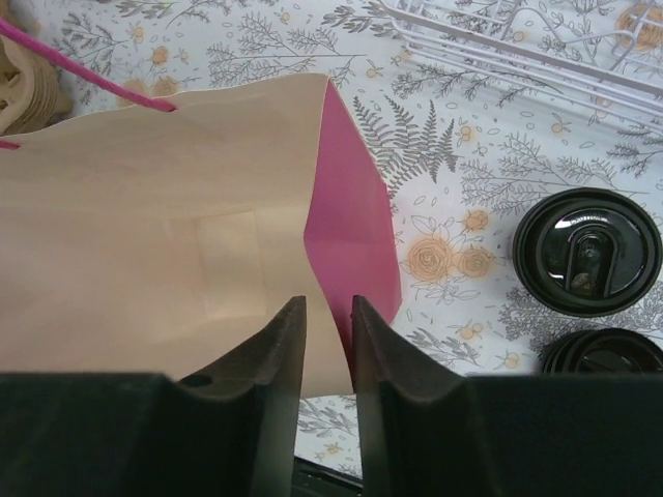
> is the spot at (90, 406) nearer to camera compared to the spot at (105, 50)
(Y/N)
Y
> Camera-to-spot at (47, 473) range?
Approximately 2.9 centimeters
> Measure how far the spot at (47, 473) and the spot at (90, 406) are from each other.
Approximately 0.5 centimeters
